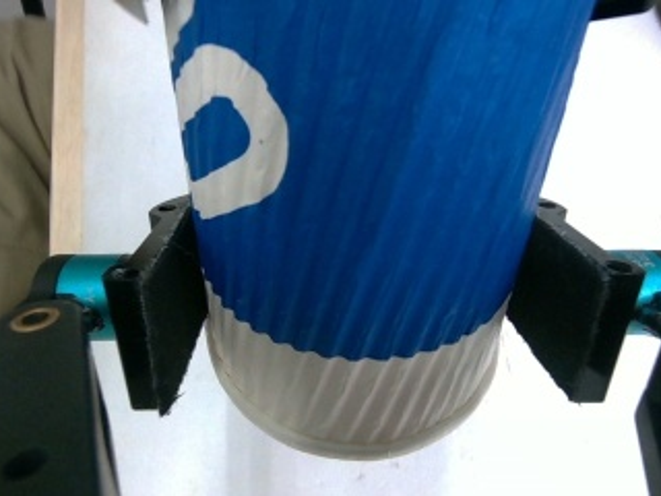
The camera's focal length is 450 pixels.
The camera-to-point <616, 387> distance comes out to 19 cm.
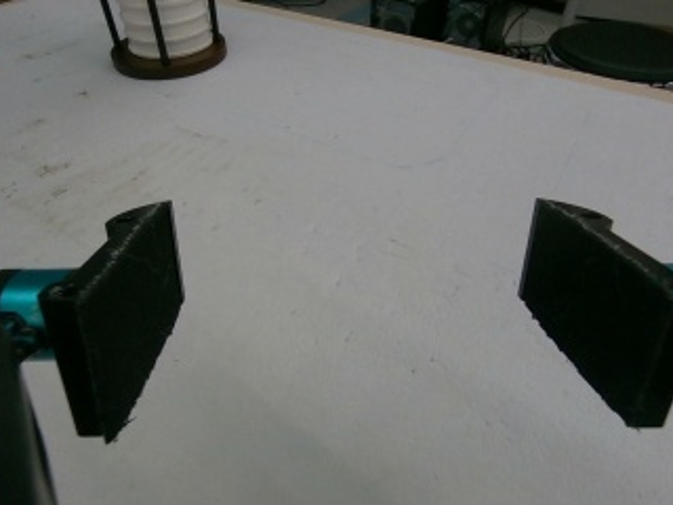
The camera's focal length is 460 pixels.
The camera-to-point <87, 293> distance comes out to 7 cm.
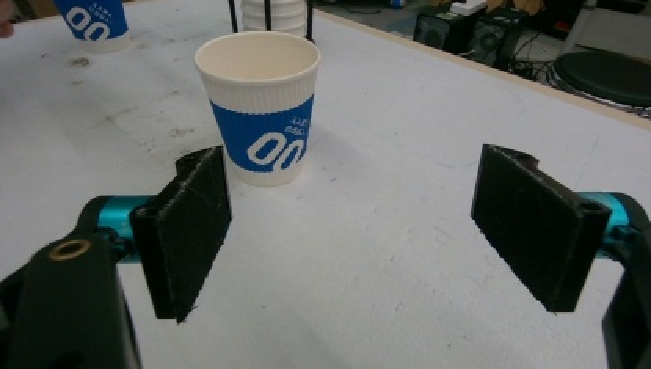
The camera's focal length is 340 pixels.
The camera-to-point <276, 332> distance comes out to 18 cm.
